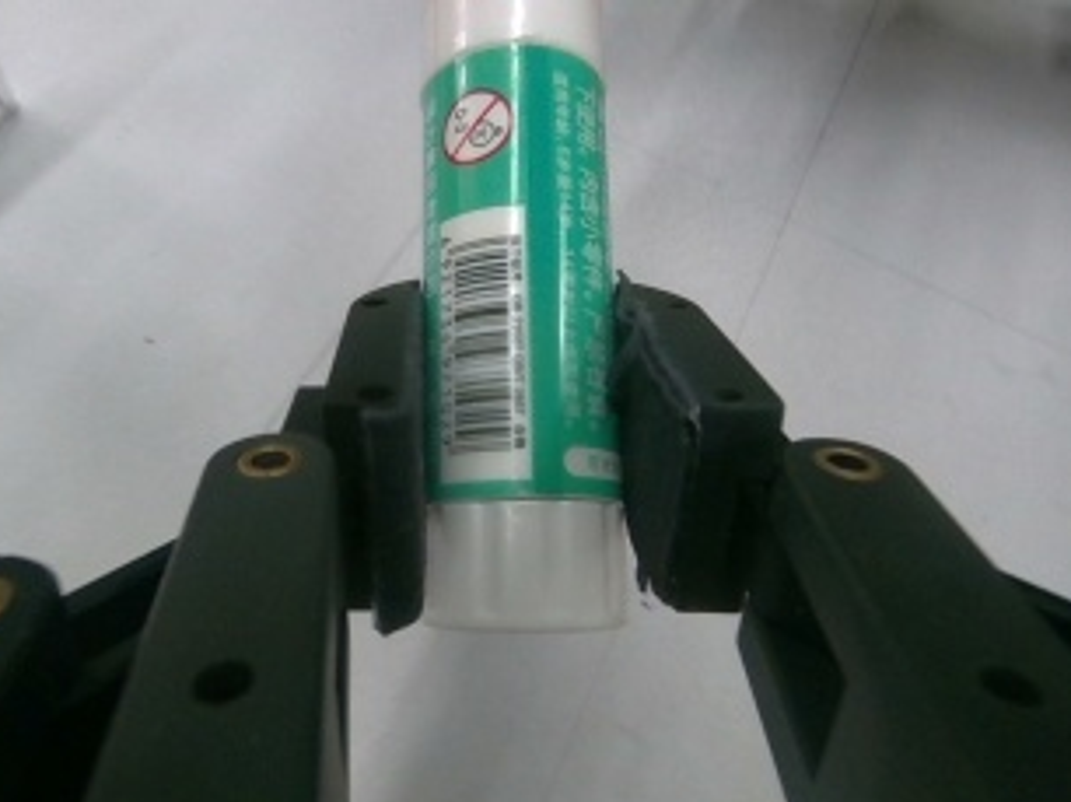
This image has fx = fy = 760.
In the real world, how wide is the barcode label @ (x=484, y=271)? 1.2 cm or so.
